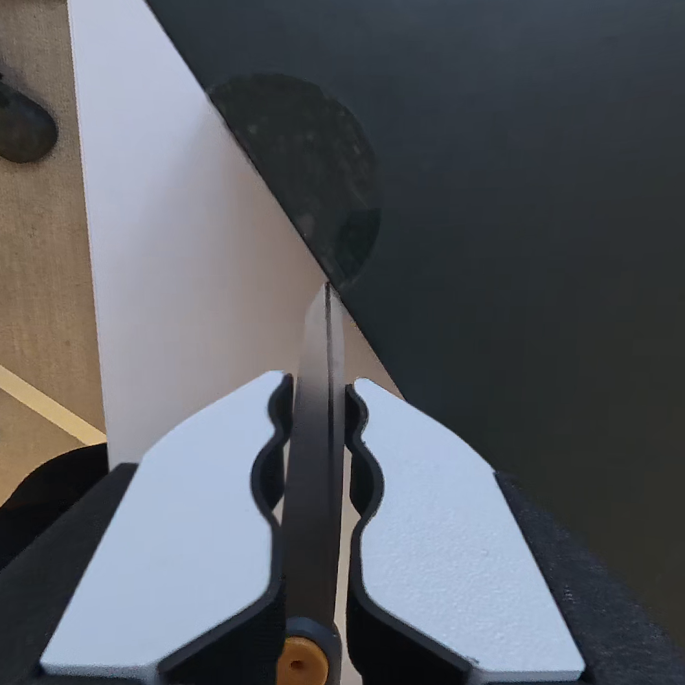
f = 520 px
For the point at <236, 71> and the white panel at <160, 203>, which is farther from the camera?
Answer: white panel at <160, 203>
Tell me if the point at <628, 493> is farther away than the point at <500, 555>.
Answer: Yep
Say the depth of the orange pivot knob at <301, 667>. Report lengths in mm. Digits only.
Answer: 122
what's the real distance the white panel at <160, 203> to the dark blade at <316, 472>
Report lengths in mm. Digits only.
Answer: 263
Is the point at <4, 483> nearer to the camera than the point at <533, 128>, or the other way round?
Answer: point at <533, 128>
